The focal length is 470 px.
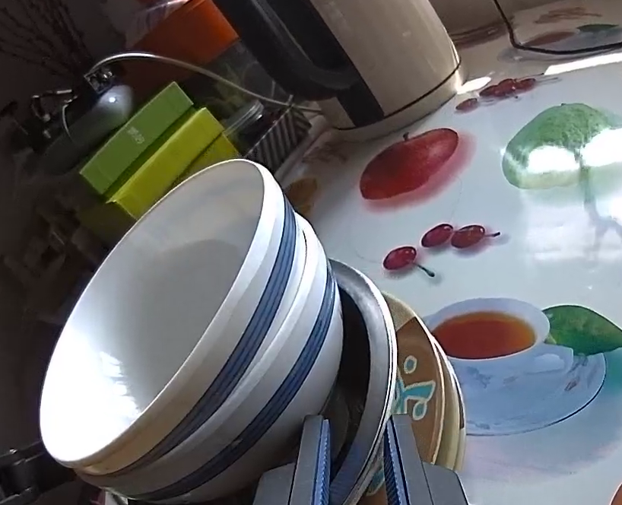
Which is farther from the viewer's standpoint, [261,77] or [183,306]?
[261,77]

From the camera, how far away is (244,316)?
0.341ft

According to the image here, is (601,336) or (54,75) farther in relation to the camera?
(54,75)

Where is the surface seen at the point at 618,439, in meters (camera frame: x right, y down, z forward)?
(0.103, 0.061, 0.123)

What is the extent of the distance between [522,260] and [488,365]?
5.9 centimetres

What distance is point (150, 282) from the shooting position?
0.182m

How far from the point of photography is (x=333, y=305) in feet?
0.428

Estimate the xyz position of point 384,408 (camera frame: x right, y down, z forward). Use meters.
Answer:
(0.019, 0.041, 0.117)

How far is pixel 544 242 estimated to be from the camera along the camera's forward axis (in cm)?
20.8

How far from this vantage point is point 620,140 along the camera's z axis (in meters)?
0.220

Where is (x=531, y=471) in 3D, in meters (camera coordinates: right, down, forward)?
(0.076, 0.075, 0.136)

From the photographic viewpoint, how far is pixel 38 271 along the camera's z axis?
35.89 inches

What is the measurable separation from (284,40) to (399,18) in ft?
0.349

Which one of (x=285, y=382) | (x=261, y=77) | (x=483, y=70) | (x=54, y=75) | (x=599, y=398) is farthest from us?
(x=54, y=75)

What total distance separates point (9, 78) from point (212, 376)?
1.101m

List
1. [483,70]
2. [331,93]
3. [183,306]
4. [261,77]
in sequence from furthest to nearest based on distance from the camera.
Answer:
[261,77], [483,70], [331,93], [183,306]

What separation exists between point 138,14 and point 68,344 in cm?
55.0

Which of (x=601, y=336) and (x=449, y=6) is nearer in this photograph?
(x=601, y=336)

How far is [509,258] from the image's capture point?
0.214 m

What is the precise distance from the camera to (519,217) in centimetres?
23.0

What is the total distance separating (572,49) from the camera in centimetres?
32.9

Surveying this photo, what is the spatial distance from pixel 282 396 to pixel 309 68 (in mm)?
276

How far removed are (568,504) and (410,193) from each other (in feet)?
0.741
